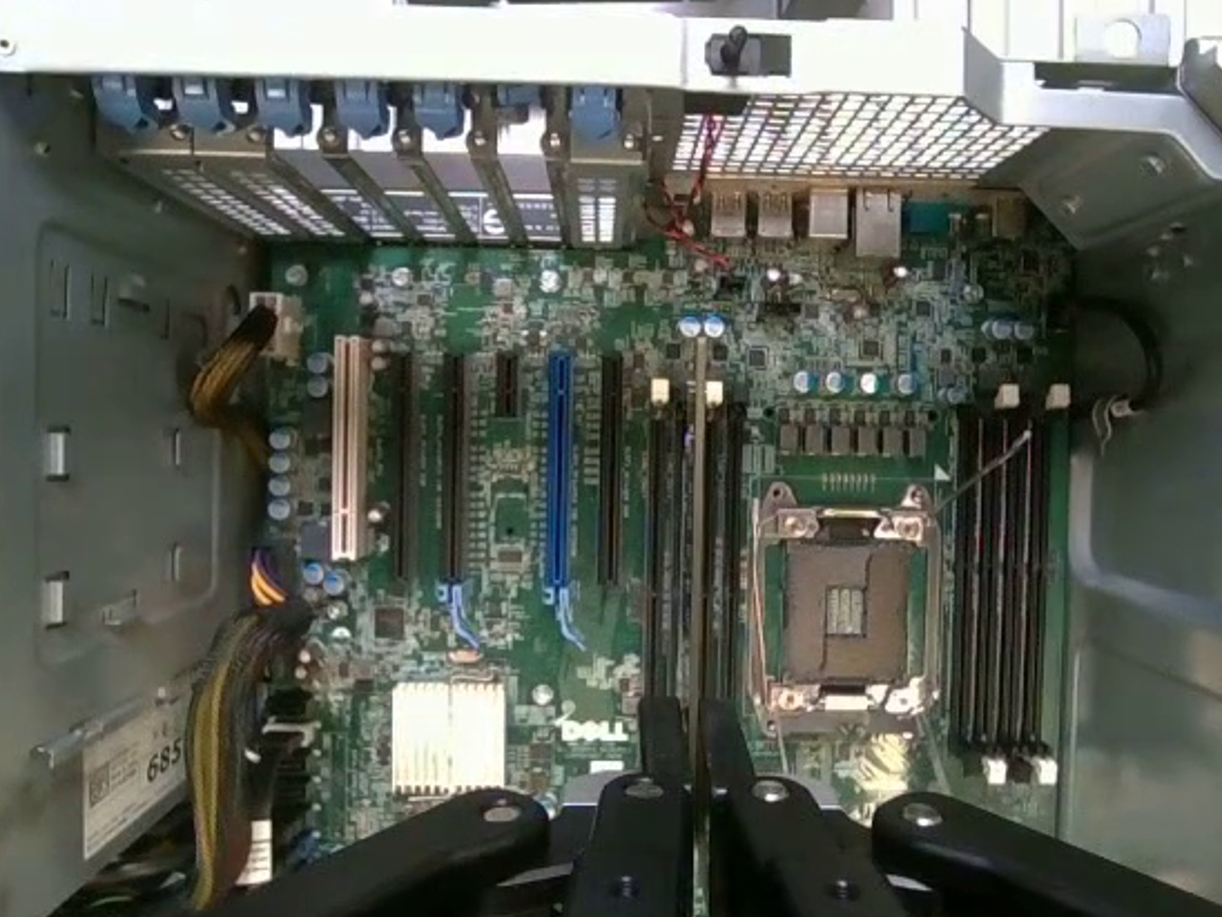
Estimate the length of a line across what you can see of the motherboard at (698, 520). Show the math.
Real size: about 32.0 cm
Edge pixels: (269, 533), (1064, 509)
Size in pixels = sqrt((1064 - 269)^2 + (533 - 509)^2) = 795 px
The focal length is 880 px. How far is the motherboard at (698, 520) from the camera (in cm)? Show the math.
Distance from the camera = focal length * real size / size in pixels = 880 * 32.0 / 795 = 35.4 cm
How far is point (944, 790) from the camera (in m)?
0.354
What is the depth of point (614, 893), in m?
0.084
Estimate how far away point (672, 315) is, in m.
0.351
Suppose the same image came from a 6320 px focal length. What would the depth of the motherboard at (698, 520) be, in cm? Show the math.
Distance from the camera = focal length * real size / size in pixels = 6320 * 32.0 / 795 = 254.4 cm
